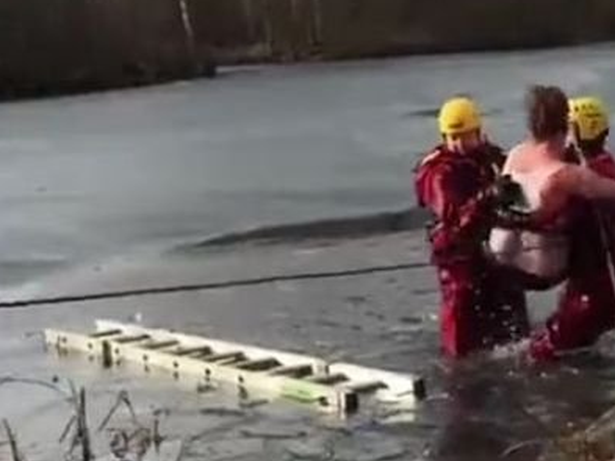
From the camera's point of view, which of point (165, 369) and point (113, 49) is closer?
point (165, 369)

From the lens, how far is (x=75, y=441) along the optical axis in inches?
309

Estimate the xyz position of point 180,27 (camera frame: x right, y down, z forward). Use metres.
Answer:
(-3.50, -5.63, 49.58)

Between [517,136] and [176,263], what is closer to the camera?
[176,263]

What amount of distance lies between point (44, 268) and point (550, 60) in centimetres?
3050

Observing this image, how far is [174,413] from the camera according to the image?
881 cm

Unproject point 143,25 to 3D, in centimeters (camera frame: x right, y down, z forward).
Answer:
(-417, -520, 4547)

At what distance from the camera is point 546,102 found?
9.20 m

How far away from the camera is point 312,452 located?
7.94m

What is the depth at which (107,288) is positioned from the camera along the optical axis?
12.8m

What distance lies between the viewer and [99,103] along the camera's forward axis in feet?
115

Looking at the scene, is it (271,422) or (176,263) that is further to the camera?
(176,263)

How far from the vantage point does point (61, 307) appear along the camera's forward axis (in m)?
12.1

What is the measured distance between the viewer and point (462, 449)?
7.93 meters

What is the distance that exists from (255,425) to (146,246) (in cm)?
658

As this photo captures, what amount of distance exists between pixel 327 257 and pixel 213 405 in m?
4.88

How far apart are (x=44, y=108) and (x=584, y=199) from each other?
87.1 ft

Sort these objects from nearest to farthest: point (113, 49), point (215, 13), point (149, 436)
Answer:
point (149, 436)
point (113, 49)
point (215, 13)

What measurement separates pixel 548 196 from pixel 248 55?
42034 mm

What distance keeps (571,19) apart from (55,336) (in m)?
49.1

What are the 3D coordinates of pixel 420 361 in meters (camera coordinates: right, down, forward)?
(0.61, 0.72, 9.88)

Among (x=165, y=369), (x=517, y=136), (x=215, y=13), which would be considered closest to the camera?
(x=165, y=369)

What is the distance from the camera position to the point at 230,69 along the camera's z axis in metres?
46.7
